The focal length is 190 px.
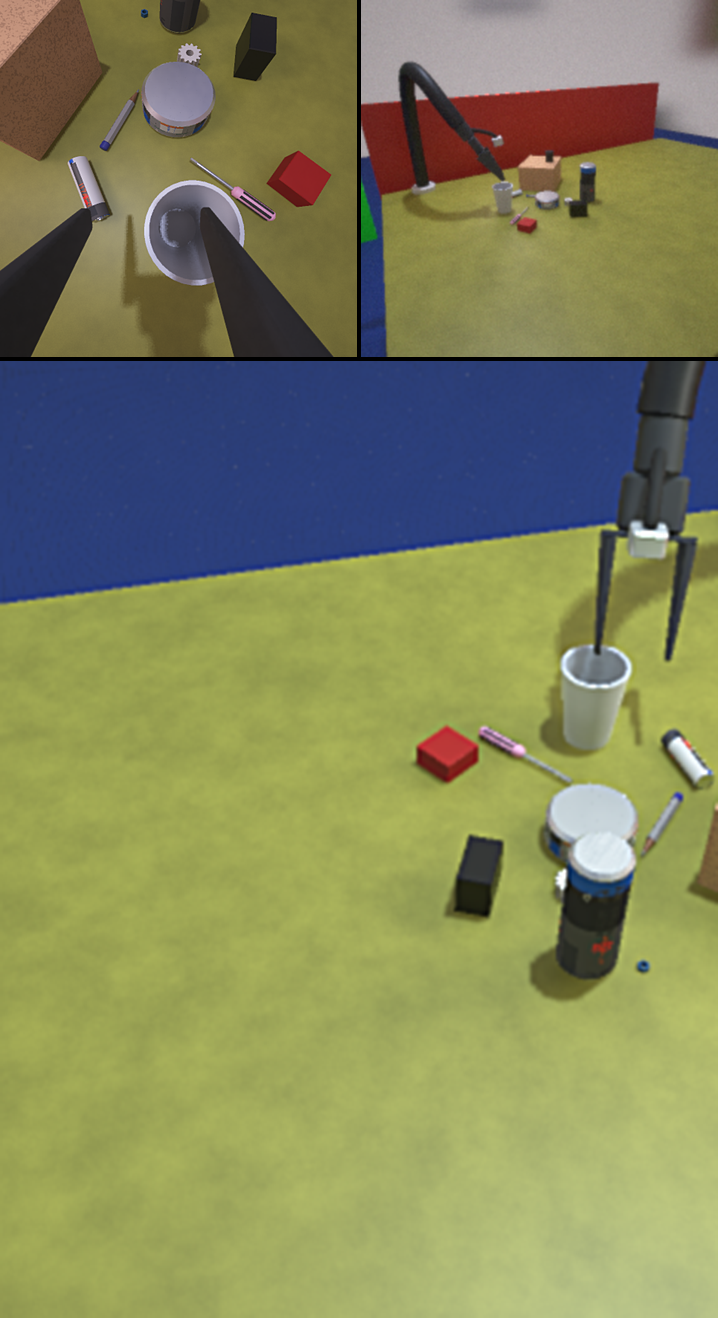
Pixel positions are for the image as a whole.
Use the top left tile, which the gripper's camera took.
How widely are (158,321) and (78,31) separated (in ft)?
0.972

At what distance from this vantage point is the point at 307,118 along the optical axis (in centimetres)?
27.3

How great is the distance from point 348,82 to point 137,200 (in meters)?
0.343

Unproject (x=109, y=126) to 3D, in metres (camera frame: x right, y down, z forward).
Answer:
(-0.086, -0.064, 0.230)

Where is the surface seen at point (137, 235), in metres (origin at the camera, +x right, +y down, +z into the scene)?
(-0.046, 0.063, 0.205)

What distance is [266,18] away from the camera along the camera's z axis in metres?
0.244

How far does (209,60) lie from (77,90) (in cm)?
18.3

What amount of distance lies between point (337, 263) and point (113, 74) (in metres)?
0.353

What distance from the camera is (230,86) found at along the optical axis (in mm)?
268

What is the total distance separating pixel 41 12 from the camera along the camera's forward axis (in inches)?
5.56

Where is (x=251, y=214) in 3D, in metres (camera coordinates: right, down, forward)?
(0.082, 0.042, 0.230)

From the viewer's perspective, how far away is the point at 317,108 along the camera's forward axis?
0.280 metres

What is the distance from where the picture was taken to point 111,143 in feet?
0.738

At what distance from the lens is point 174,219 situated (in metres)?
0.211

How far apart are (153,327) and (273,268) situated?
0.140m

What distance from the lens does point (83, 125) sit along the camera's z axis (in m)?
0.225

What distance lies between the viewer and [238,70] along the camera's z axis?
0.261 meters

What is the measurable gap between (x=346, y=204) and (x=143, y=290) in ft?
0.846
